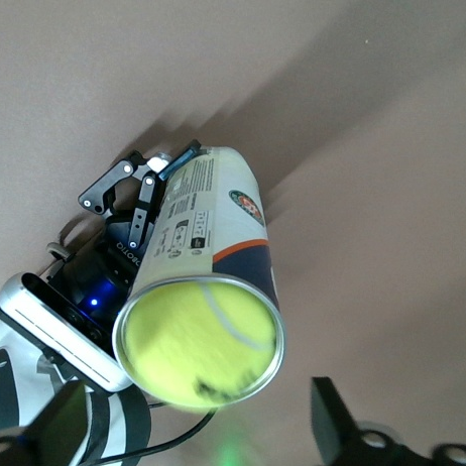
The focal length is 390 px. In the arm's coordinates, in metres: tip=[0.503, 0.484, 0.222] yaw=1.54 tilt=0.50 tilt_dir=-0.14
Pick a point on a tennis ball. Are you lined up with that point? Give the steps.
Tennis ball: at (199, 338)
Going straight down, the gripper lands at: (201, 366)
Error right in the image ≈ 0.000 m
Error up in the image ≈ 0.015 m
Image right, in the arm's axes = (cos(yaw), sin(yaw)) = (cos(1.54), sin(1.54)) = (0.031, 1.000)
Image up, in the arm's axes = (-sin(yaw), cos(yaw)) = (-1.000, 0.031)
Move = error right × image right + error up × image up = 0.000 × (0.031, 1.000) + 0.015 × (-1.000, 0.031) = (-0.015, 0.000) m
Goal = tip + move = (0.503, 0.484) + (-0.015, 0.000) = (0.488, 0.484) m
Distance to move = √((-0.015)² + 0.000²) = 0.015 m
Lined up (within 0.02 m)? 0.015 < 0.02, so yes
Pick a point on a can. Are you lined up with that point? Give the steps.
Can: at (208, 242)
Going straight down, the gripper lands at: (201, 366)
Error right in the image ≈ 0.002 m
Error up in the image ≈ 0.046 m
Image right, in the arm's axes = (cos(yaw), sin(yaw)) = (cos(1.54), sin(1.54)) = (0.031, 1.000)
Image up, in the arm's axes = (-sin(yaw), cos(yaw)) = (-1.000, 0.031)
Move = error right × image right + error up × image up = 0.002 × (0.031, 1.000) + 0.046 × (-1.000, 0.031) = (-0.046, 0.003) m
Goal = tip + move = (0.503, 0.484) + (-0.046, 0.003) = (0.457, 0.487) m
Distance to move = √((-0.046)² + 0.003²) = 0.046 m
Lined up (within 0.02 m)? 0.046 ≥ 0.02, so no
